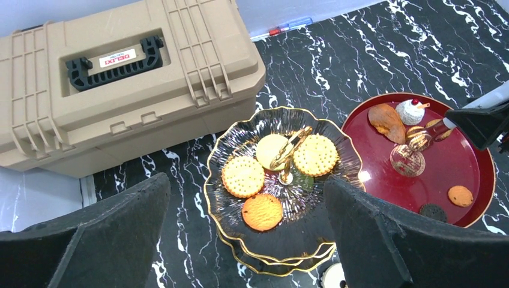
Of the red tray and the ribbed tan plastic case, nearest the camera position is the ribbed tan plastic case.
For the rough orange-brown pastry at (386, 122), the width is 5.3 cm.
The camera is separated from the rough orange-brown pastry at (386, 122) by 55.2 cm.
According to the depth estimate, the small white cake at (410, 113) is 54.6 cm from the camera.
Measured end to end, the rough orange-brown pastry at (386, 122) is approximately 9.6 cm.
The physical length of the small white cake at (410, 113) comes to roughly 5.5 cm.
